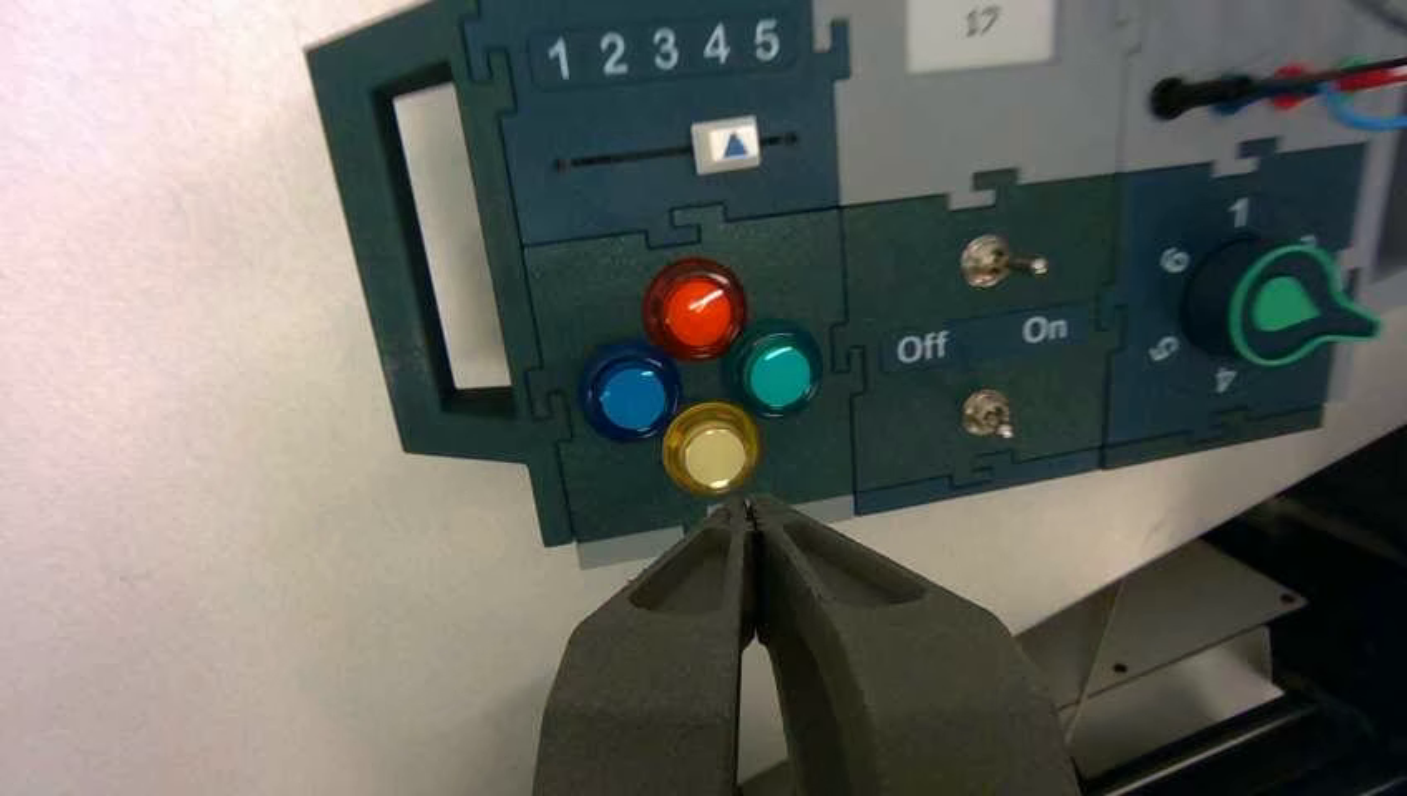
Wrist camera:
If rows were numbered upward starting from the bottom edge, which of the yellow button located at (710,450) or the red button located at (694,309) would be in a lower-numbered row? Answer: the yellow button
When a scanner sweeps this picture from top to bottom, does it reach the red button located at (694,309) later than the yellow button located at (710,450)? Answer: no
